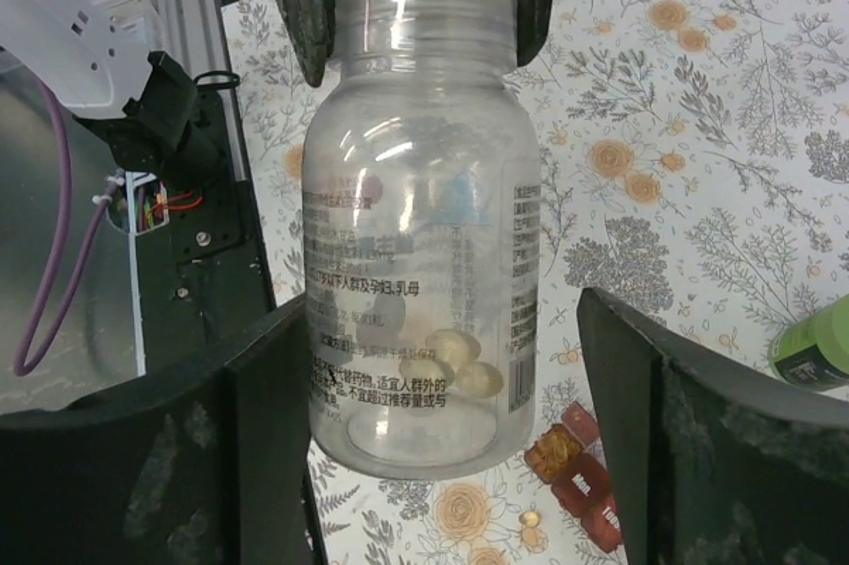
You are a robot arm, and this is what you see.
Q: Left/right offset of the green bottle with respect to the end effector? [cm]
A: right: 23.2 centimeters
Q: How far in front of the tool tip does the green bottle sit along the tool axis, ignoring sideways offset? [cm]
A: 7.6 centimeters
